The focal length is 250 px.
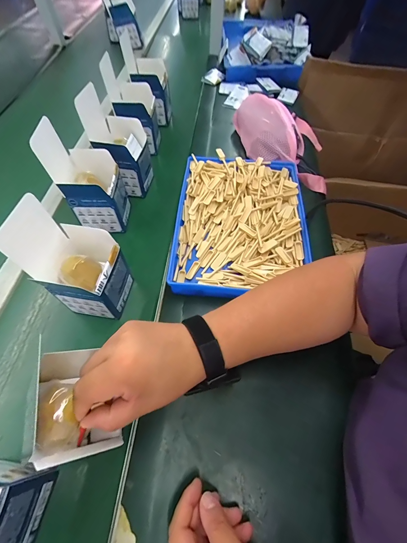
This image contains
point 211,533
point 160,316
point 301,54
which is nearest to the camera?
point 211,533

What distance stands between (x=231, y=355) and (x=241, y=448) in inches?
5.91

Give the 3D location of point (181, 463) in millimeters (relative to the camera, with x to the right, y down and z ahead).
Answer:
(-27, 235, 307)

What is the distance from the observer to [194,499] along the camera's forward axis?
26.6 cm

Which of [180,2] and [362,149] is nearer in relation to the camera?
[362,149]

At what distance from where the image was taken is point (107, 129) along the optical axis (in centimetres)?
51.2

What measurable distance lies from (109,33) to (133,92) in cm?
60.4

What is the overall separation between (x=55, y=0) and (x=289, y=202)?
1.541m

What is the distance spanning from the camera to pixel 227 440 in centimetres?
32.7

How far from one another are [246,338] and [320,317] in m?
0.083

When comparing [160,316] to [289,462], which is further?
[160,316]

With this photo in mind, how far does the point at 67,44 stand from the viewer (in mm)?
916

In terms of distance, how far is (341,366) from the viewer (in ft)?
1.172

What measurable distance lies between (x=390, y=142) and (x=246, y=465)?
109.7 cm

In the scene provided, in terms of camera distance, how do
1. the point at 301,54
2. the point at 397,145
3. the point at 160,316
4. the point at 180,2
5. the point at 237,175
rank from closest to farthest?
the point at 160,316 < the point at 237,175 < the point at 301,54 < the point at 397,145 < the point at 180,2

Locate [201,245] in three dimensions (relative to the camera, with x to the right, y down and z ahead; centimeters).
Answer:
(-0.3, -4.7, 45.6)

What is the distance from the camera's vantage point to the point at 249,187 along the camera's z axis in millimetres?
492

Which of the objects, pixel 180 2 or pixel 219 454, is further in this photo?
pixel 180 2

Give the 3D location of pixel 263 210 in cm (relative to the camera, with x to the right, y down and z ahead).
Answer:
(11.4, -11.7, 47.7)

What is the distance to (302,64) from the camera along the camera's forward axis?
740 mm

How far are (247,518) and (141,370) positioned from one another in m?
0.231

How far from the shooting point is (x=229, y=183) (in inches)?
20.12

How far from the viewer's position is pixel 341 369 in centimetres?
35.7
